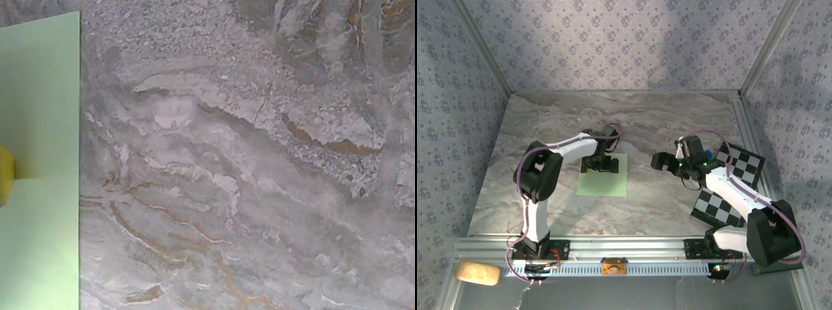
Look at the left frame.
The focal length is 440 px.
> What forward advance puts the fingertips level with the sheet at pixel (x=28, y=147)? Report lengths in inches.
6.7 inches
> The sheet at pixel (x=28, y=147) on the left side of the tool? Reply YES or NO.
YES
